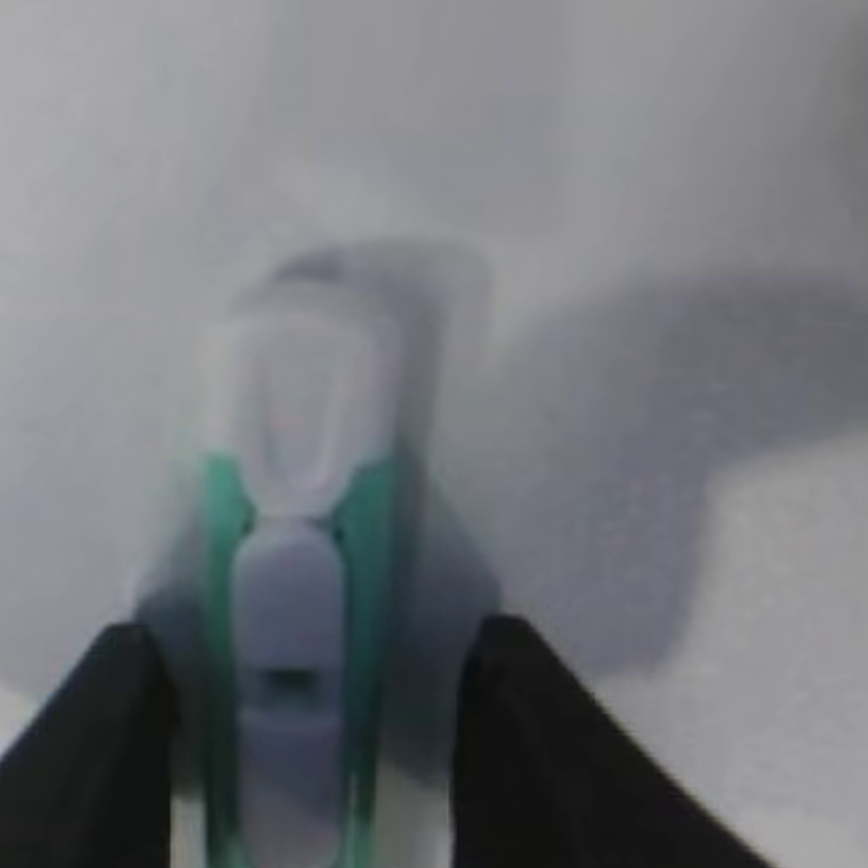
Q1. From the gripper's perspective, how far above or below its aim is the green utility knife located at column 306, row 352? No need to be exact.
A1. up: 3 centimetres

